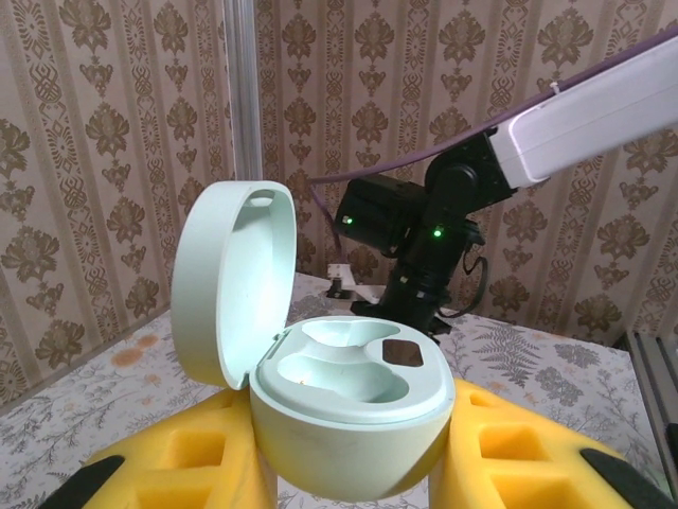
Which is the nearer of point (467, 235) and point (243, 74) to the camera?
point (467, 235)

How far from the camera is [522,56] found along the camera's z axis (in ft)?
1.96

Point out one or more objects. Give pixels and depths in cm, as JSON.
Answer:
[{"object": "charging case", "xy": [355, 408], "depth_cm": 6.3}]

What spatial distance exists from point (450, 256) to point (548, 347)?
35.6 cm

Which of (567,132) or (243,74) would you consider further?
(243,74)

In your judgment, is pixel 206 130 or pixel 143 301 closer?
pixel 143 301

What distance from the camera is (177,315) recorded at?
6.4 cm

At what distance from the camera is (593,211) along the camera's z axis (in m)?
0.63

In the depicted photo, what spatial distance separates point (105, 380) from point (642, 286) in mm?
794

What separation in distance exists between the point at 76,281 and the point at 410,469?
640mm

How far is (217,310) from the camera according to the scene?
0.06 meters

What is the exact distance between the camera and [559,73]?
58.5cm

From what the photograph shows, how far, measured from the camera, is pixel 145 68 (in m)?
0.61

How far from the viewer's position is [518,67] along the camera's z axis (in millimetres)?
603

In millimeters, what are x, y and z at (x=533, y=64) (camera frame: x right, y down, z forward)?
(277, -277, 594)

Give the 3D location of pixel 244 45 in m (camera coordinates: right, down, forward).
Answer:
(-0.179, -0.382, 0.747)

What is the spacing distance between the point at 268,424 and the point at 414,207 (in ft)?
1.09

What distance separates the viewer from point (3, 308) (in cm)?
49.9
